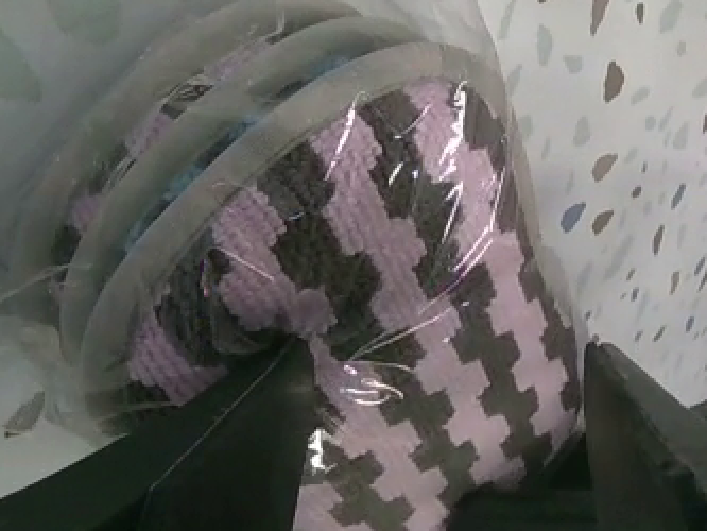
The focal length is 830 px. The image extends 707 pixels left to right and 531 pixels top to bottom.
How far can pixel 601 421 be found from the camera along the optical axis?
0.123m

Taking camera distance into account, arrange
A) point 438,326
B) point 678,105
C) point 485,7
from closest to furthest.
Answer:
point 438,326 < point 485,7 < point 678,105

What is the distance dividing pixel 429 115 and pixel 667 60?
24.4 cm

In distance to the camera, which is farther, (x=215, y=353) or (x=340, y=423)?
(x=340, y=423)

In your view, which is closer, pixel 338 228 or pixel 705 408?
pixel 338 228

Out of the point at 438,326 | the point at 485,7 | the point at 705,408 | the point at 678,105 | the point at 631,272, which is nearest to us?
the point at 438,326

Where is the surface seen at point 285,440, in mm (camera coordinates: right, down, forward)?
(-10, 27, 133)

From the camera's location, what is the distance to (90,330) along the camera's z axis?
136mm

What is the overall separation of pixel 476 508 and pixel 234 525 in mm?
101

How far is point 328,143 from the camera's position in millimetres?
131

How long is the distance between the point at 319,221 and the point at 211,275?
0.018 metres

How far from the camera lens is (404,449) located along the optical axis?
0.556ft

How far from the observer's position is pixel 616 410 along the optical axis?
0.112 metres

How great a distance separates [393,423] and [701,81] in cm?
29.5

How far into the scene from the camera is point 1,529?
3.01 inches

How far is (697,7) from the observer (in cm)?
34.4

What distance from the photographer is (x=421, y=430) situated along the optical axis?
169 millimetres

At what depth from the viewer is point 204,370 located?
0.137m

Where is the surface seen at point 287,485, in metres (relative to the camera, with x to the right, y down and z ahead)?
(-0.010, 0.035, 0.137)

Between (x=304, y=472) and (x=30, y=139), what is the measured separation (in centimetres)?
7.7

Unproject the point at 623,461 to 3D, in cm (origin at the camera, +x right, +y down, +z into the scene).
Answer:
(3.6, 2.6, 10.7)

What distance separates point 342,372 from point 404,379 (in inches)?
0.53
